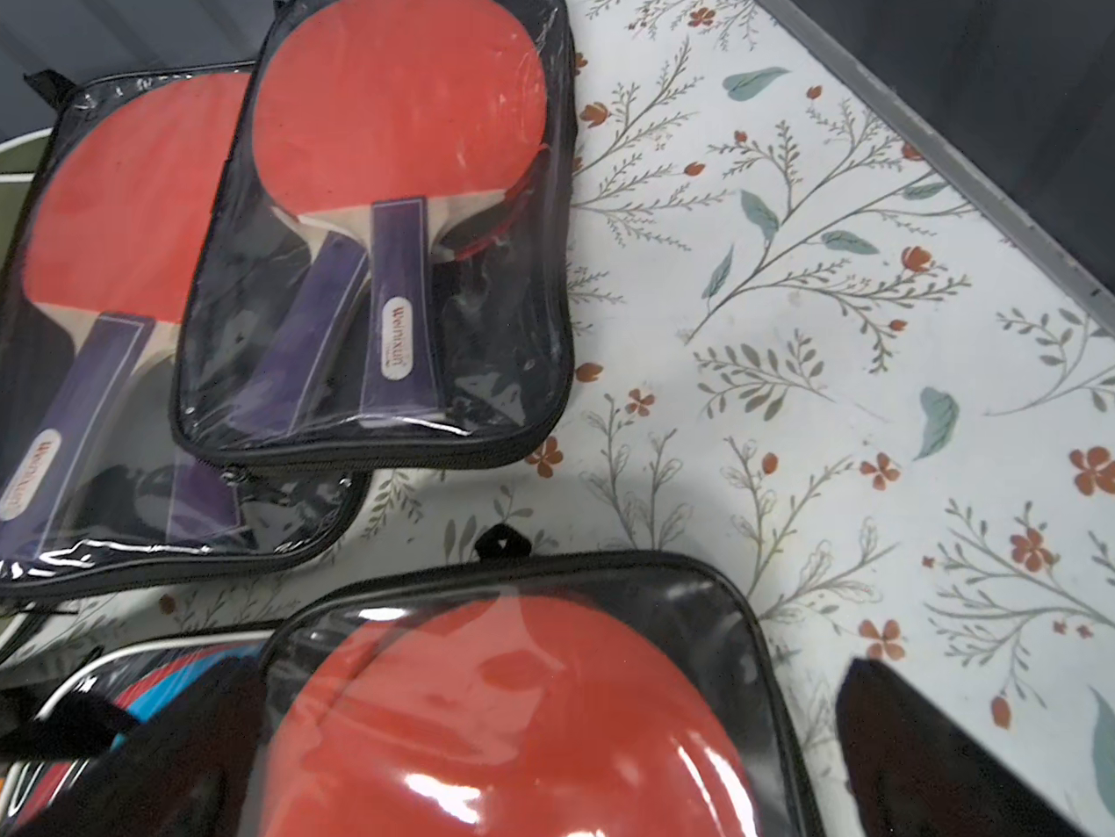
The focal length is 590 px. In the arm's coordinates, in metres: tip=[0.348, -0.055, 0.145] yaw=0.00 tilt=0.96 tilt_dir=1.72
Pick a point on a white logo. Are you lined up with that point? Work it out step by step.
White logo: pixel (17, 496)
Where the gripper would land if it went straight down: (631, 694)
Gap right in the image ≈ -0.238 m
Gap up in the image ≈ 0.063 m
Image right, in the arm's axes = (cos(yaw), sin(yaw)) = (cos(0.00), sin(0.00)) = (1.000, 0.000)
Image up, in the arm's axes = (-sin(yaw), cos(yaw)) = (0.000, 1.000)
Move = gap right × image right + gap up × image up = -0.238 × (1.000, 0.000) + 0.063 × (0.000, 1.000) = (-0.238, 0.063) m
Target = tip + move = (0.348, -0.055) + (-0.238, 0.063) = (0.110, 0.008) m
Distance to move = √((-0.238)² + 0.063²) = 0.246 m
Lined up (within 0.02 m)? 0.246 ≥ 0.02, so no
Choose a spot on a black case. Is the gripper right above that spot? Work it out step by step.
Black case: pixel (497, 270)
Where the gripper would land if it went straight down: (631, 694)
Gap right in the image ≈ -0.051 m
Gap up in the image ≈ 0.155 m
Image right, in the arm's axes = (cos(yaw), sin(yaw)) = (cos(0.00), sin(0.00)) = (1.000, 0.000)
Image up, in the arm's axes = (-sin(yaw), cos(yaw)) = (0.000, 1.000)
Move = gap right × image right + gap up × image up = -0.051 × (1.000, 0.000) + 0.155 × (0.000, 1.000) = (-0.051, 0.155) m
Target = tip + move = (0.348, -0.055) + (-0.051, 0.155) = (0.297, 0.100) m
Distance to move = √((-0.051)² + 0.155²) = 0.163 m
Lined up (within 0.02 m)? 0.163 ≥ 0.02, so no
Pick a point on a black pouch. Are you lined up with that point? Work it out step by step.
Black pouch: pixel (374, 342)
Where the gripper would land if it went straight down: (631, 694)
Gap right in the image ≈ -0.098 m
Gap up in the image ≈ 0.119 m
Image right, in the arm's axes = (cos(yaw), sin(yaw)) = (cos(0.00), sin(0.00)) = (1.000, 0.000)
Image up, in the arm's axes = (-sin(yaw), cos(yaw)) = (0.000, 1.000)
Move = gap right × image right + gap up × image up = -0.098 × (1.000, 0.000) + 0.119 × (0.000, 1.000) = (-0.098, 0.119) m
Target = tip + move = (0.348, -0.055) + (-0.098, 0.119) = (0.250, 0.064) m
Distance to move = √((-0.098)² + 0.119²) = 0.154 m
Lined up (within 0.02 m)? 0.154 ≥ 0.02, so no
